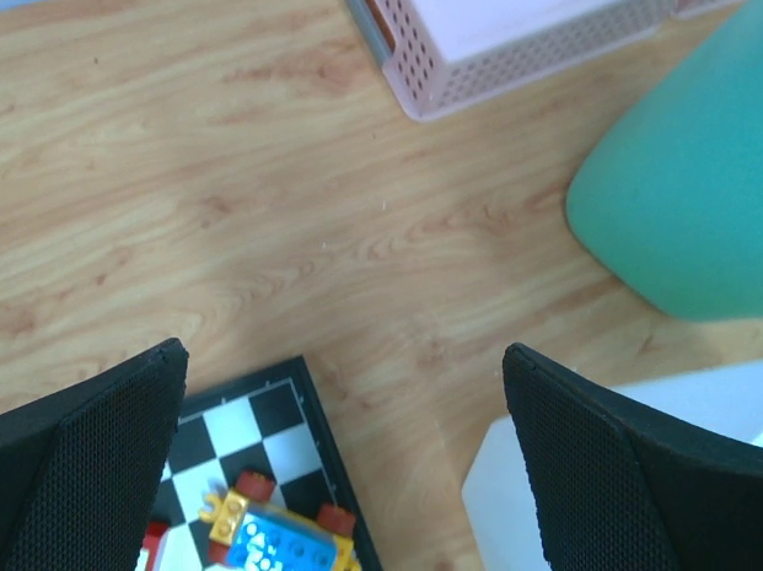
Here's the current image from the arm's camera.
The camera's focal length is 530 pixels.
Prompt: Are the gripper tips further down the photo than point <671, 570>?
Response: No.

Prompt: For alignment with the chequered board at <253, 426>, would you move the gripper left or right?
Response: Left.

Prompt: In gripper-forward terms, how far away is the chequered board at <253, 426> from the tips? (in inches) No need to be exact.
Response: 4 inches.

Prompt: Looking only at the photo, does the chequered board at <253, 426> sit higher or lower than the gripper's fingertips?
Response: Lower.

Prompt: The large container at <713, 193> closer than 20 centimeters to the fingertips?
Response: No.

